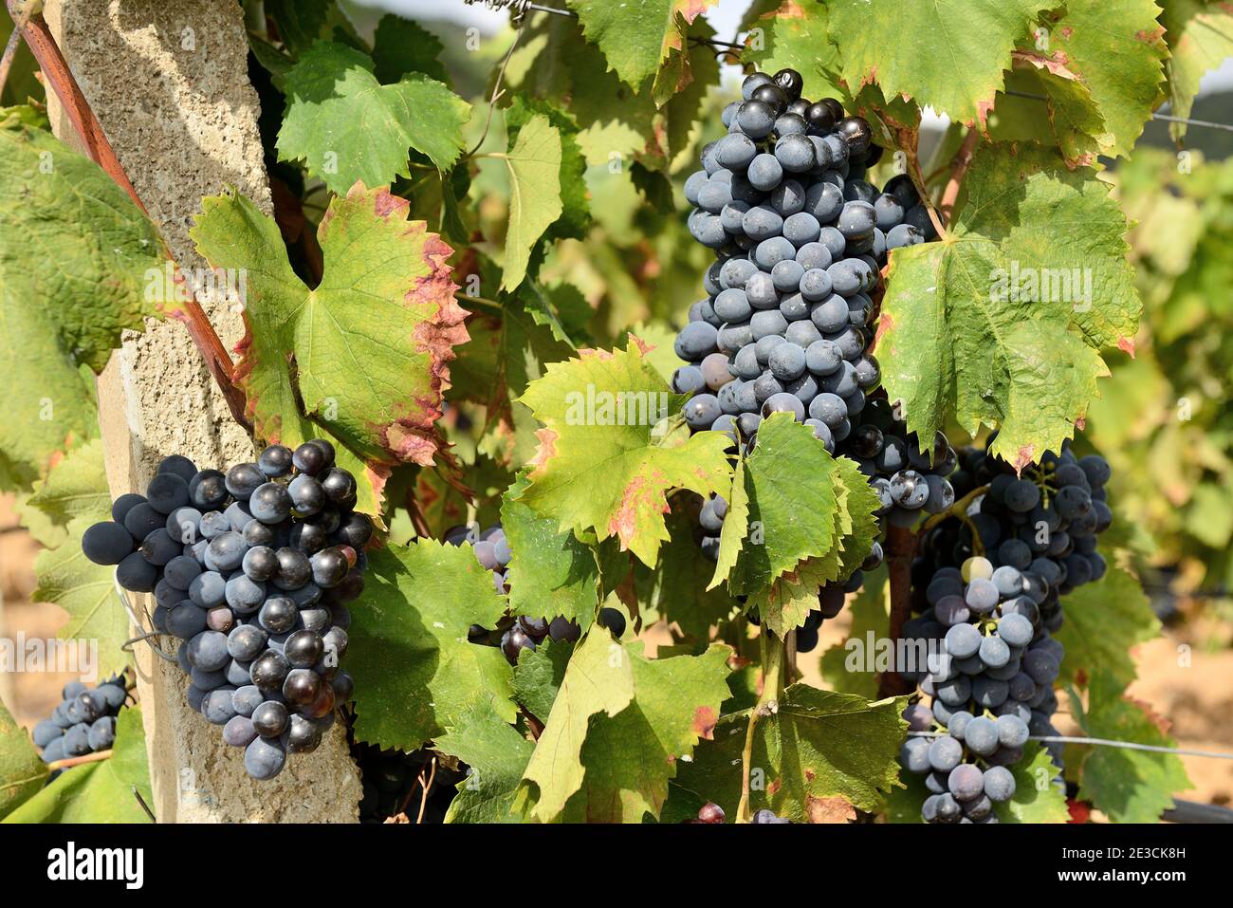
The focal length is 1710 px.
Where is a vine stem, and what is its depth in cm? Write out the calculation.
Location: (761, 711)
Edges: (739, 822), (776, 637)
Span in the image = √((776 - 739)² + (822 - 637)²) = 189 px
Actual span ≈ 8.1 cm
Distance from the camera = focal length · actual span / span in the image = 1710 · 8.1 / 189 = 73.3 cm
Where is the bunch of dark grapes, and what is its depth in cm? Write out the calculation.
Location: (800, 296)
Edges: (776, 74), (815, 641)
Span in the image = √((815 - 776)² + (641 - 74)²) = 568 px
Actual span ≈ 23.7 cm
Distance from the camera = focal length · actual span / span in the image = 1710 · 23.7 / 568 = 71.4 cm
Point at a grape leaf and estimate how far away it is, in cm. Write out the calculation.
Location: (1000, 332)
Edges: (931, 435), (1064, 169)
Span in the image = √((1064 - 931)² + (435 - 169)²) = 297 px
Actual span ≈ 12.6 cm
Distance from the camera = focal length · actual span / span in the image = 1710 · 12.6 / 297 = 72.5 cm
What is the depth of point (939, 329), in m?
0.71
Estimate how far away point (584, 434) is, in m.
0.69
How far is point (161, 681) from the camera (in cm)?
71.5
